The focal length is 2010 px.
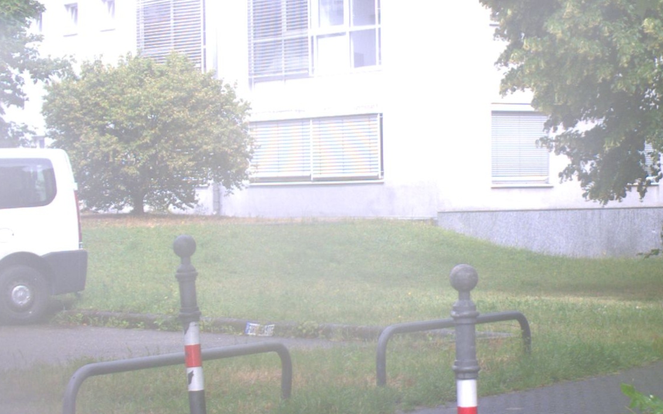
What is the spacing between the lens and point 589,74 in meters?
21.3

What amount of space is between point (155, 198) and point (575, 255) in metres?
8.48

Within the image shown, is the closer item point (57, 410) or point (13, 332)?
point (57, 410)

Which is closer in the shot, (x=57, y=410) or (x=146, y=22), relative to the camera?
(x=57, y=410)

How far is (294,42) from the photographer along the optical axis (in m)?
41.3

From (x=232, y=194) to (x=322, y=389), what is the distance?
30.7m

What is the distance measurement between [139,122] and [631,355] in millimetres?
23120

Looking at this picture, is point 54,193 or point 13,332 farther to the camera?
point 54,193

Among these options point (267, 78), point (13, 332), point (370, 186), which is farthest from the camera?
point (267, 78)

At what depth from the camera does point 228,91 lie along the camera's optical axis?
37469 millimetres

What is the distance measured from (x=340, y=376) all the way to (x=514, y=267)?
1831 centimetres

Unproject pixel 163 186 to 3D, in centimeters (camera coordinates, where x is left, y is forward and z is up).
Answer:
(319, 3837, 38)

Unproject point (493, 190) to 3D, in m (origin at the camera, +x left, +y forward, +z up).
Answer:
(-3.04, 37.74, 0.31)

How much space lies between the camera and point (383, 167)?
39.0m

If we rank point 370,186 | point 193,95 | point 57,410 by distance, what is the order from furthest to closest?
point 370,186 > point 193,95 > point 57,410

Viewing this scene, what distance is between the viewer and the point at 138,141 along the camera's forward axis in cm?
3688

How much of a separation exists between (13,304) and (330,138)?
1891cm

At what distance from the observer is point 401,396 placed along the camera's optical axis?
12117 mm

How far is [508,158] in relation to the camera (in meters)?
37.8

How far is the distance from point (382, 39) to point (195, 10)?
5420 mm

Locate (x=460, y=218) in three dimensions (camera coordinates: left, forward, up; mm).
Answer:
(-2383, 37246, -206)

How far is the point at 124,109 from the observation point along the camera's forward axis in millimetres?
37065

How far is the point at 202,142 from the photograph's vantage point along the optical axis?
3713 cm
